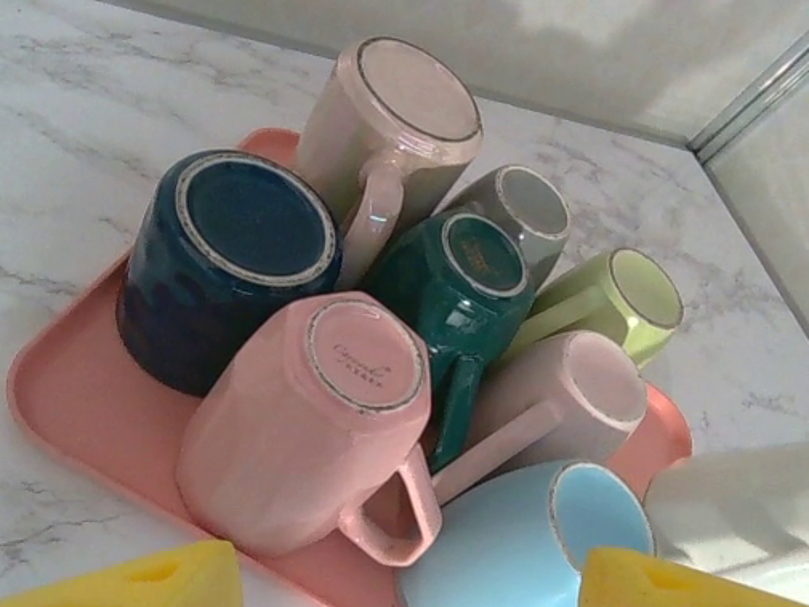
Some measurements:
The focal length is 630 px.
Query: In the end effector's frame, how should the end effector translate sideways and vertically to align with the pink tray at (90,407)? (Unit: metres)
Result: left: 0.145 metres, down: 0.075 metres
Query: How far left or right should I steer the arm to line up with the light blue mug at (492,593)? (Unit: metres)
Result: right: 0.032 metres
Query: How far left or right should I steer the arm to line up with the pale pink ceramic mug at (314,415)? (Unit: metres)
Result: left: 0.033 metres
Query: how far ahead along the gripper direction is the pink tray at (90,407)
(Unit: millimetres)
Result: 166 millimetres
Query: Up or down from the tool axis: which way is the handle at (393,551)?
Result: down
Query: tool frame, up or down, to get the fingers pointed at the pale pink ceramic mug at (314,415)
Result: down
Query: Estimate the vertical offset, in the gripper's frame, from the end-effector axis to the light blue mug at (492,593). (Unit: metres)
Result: down: 0.129 metres
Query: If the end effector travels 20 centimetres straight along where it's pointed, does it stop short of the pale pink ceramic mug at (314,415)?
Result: no
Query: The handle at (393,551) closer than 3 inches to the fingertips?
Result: no
